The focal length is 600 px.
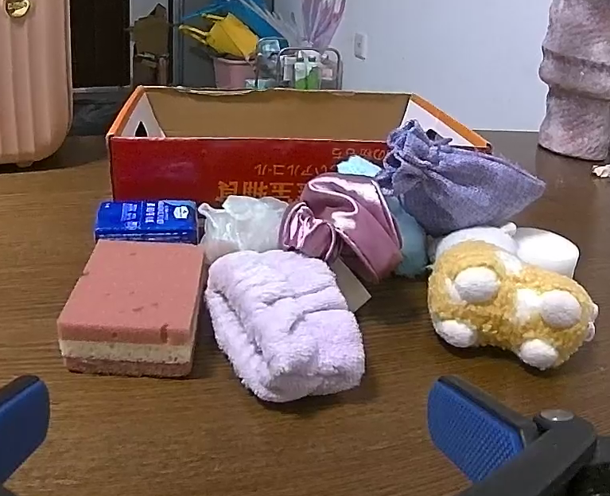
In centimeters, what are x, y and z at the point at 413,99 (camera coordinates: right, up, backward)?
(12.9, 17.1, -67.5)

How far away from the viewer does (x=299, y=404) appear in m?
0.288

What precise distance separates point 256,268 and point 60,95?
1.195 ft

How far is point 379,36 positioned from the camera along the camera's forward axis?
184.2cm

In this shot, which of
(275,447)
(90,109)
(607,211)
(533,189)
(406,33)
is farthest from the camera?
(90,109)

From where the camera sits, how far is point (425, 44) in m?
1.589

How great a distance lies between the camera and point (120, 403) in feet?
0.903

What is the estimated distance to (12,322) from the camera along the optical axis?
0.324m

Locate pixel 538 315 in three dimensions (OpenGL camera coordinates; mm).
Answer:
(128, -37, -306)

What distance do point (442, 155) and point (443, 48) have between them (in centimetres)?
125.2

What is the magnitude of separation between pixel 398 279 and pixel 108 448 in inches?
9.29

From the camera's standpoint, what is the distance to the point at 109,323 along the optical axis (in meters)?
0.281

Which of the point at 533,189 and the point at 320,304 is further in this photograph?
the point at 533,189

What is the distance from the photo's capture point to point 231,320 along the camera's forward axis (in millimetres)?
295

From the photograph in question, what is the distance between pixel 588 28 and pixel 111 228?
64.3cm

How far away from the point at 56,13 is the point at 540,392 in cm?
51.9

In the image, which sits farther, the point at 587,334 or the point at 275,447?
the point at 587,334

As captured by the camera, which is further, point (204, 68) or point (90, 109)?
point (90, 109)

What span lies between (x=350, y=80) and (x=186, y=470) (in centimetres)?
201.8

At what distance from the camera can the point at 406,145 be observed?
1.158ft

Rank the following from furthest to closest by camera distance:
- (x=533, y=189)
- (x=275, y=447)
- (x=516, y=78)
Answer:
(x=516, y=78)
(x=533, y=189)
(x=275, y=447)

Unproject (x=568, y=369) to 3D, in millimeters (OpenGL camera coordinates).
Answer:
(158, -72, -326)

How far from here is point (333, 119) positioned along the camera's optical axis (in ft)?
2.248
